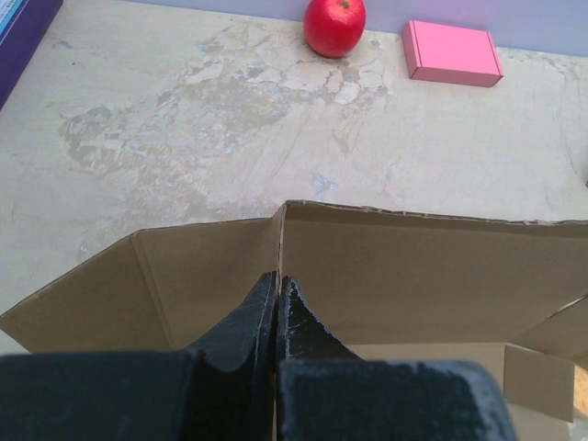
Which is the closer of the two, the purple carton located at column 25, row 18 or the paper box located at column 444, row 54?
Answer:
the purple carton
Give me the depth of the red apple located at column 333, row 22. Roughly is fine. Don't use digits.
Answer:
forty-two centimetres
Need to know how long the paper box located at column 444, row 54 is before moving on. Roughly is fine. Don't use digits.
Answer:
fourteen centimetres
